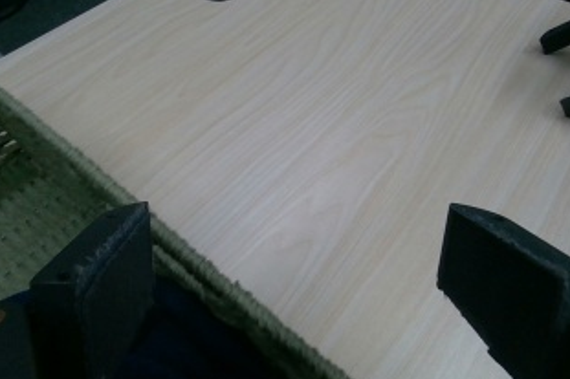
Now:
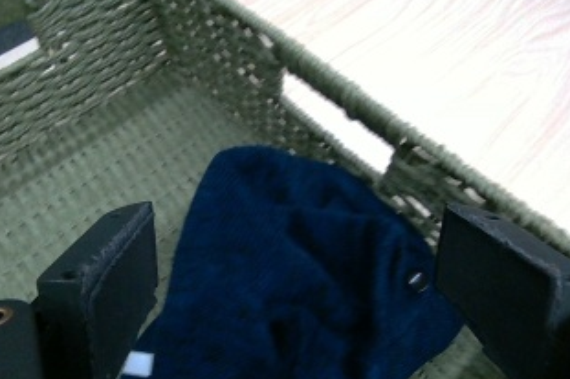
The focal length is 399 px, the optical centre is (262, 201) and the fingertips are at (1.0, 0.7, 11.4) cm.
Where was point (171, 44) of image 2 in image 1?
[15, 136]
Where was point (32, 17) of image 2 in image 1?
out of view
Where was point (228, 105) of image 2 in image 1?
[81, 199]
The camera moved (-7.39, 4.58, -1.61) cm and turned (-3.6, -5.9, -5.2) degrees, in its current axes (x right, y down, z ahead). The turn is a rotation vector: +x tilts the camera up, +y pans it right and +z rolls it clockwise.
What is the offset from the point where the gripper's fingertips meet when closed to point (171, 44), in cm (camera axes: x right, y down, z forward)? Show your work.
In image 1: (15, 136)
Lens distortion: small
Without the rotation = (15, 136) rotated by (3.6, 5.9, 5.2) degrees = (73, 95)
Shift in x = 73 − 171 = -98 px
Pixels from centre = 73 − 262 = -189 px
Depth = (focal length × move right − pixels from centre × move ahead) / shift = (399 × (-7.39) − (-189) × (-1.61)) / (-98) = (-2948.61 − 304.29) / (-98) = -3252.9 / (-98) = 33.2 cm
Right of the camera = (x − centre x) × depth / focal length = (171 − 262) × 33.2 / 399 = -7.6 cm
Down from the camera = (y − centre y) × depth / focal length = (44 − 201) × 33.2 / 399 = -13.1 cm
From the fingertips = (right, down, depth) − fingertips = (-7.6, -13.1, 33.2) − (1.0, 0.7, 11.4) = (-8.6, -13.8, 21.8) cm
Would closing now pinch that exact spot? no
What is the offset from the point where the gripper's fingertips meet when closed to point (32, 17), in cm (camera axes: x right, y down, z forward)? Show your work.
In image 1: out of view, so can't triangulate
Estimated depth ≈ 25.9 cm
Right of the camera ≈ -15.1 cm
Down from the camera ≈ -12.1 cm
From the fingertips = (right, down, depth) − fingertips = (-15.1, -12.1, 25.9) − (1.0, 0.7, 11.4) = (-16.1, -12.8, 14.5) cm
Would closing now pinch that exact spot? no
